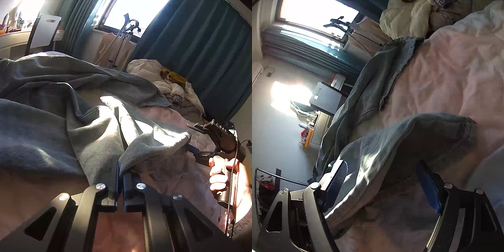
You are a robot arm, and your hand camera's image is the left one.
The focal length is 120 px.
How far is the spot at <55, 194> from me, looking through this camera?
12.8 cm
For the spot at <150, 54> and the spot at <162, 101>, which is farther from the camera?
the spot at <150, 54>
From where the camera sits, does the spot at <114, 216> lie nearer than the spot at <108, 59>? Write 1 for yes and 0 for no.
1
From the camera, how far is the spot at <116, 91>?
39.9 cm
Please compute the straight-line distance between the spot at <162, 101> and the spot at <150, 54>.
95.8 cm
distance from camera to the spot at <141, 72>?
94.4 cm
